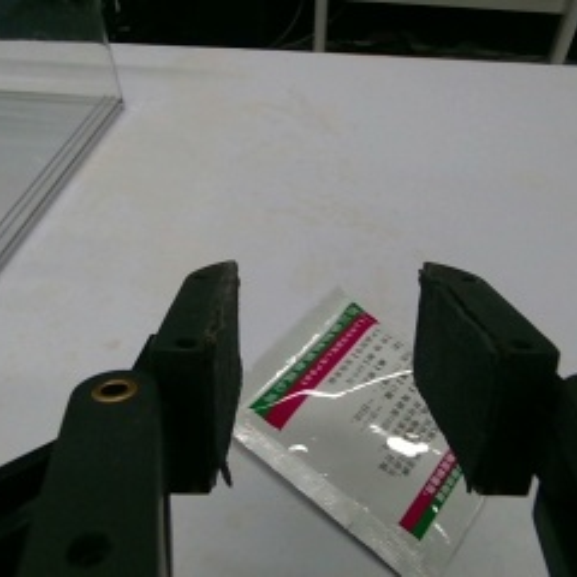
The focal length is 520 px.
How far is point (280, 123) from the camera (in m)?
0.303
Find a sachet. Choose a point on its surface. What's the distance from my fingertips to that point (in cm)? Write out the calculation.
Where the fingertips would meet: pixel (326, 318), depth ≈ 11.2 cm
Sachet: pixel (354, 421), depth ≈ 17.4 cm
Ahead = object depth - fingertip depth = 17.4 - 11.2 = 6.2 cm
Right of the fingertips ≈ 1.4 cm
Down from the fingertips ≈ 3.8 cm
Total distance = √(ahead² + right² + down²) = √(6.2² + 1.4² + 3.8²) = 7.4 cm
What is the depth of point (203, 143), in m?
0.291
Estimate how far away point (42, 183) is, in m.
0.259
